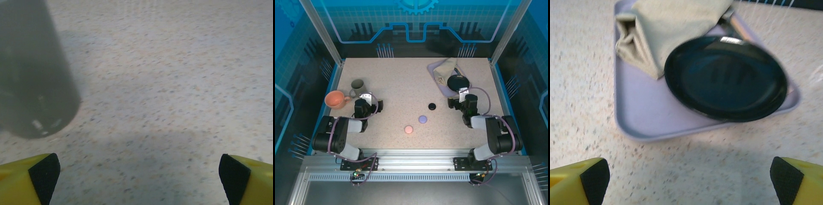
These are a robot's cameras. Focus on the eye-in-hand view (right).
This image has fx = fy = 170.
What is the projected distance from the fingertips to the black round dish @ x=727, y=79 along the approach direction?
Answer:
133 millimetres
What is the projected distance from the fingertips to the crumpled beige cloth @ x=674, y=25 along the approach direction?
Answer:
215 millimetres
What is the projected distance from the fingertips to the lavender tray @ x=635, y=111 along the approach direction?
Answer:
95 millimetres
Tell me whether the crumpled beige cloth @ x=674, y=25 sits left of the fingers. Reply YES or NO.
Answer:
YES
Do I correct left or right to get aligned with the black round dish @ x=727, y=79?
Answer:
Right
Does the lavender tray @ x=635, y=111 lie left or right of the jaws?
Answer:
Left
